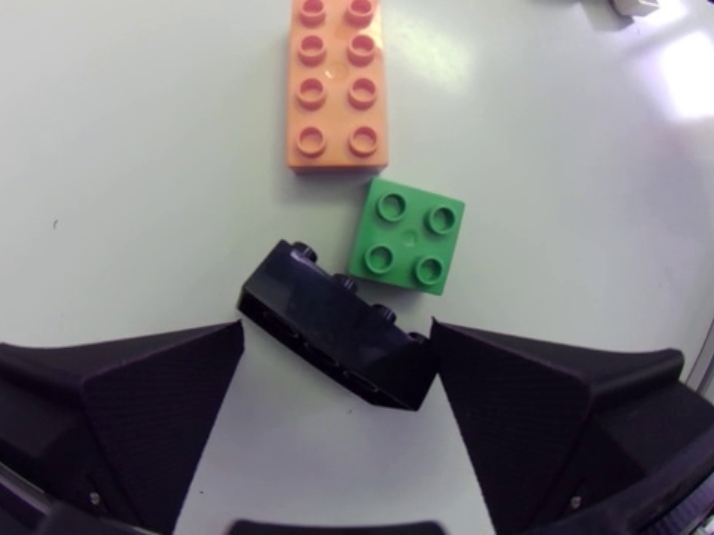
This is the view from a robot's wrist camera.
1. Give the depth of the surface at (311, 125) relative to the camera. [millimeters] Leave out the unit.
93
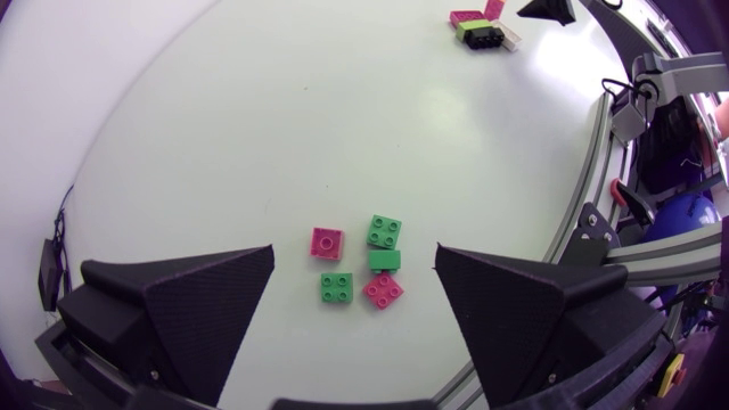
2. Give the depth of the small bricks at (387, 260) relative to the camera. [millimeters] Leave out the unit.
247
